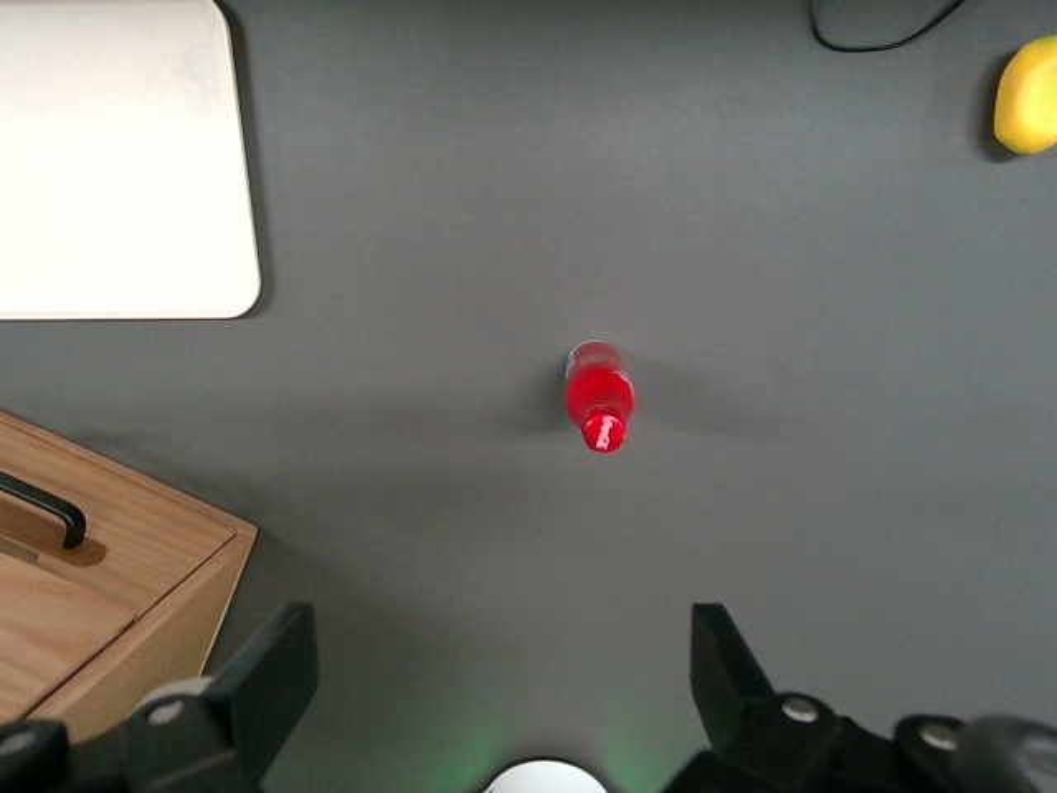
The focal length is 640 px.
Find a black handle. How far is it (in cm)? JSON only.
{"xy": [63, 511], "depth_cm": 50.4}
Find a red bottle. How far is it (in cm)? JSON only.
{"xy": [600, 397], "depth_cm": 43.6}
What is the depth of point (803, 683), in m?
0.670
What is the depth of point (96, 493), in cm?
58.3
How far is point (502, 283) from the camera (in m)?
0.574
